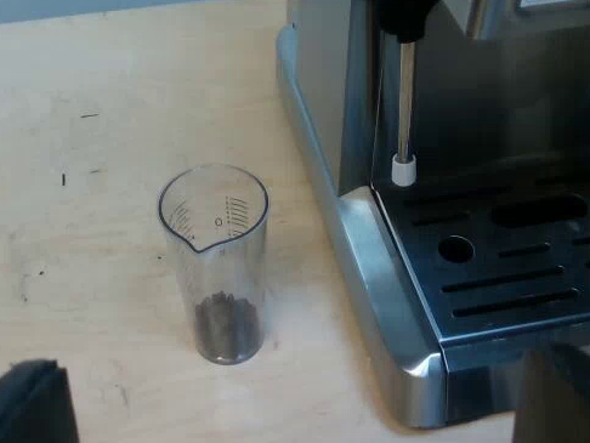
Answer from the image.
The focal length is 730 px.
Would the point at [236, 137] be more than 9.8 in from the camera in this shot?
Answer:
yes
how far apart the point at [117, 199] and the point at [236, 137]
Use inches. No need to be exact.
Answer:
approximately 4 in
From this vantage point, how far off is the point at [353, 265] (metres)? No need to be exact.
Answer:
approximately 0.40 m
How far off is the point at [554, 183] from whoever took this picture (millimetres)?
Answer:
approximately 432 mm
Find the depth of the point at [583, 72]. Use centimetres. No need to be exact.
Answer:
approximately 41 cm
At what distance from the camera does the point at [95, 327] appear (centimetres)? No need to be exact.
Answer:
approximately 43 cm
